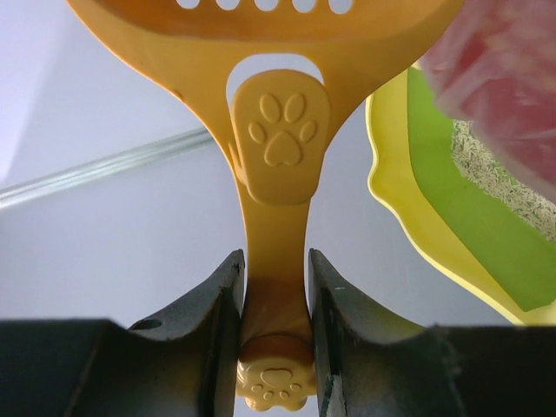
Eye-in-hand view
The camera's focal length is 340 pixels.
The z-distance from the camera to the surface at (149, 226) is 69.3 cm.
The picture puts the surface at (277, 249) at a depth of 10.8 cm.
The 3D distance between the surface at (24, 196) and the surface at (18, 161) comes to 8.6 cm.
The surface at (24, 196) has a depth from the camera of 73.1 cm.
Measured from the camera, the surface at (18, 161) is 68.7 cm away.
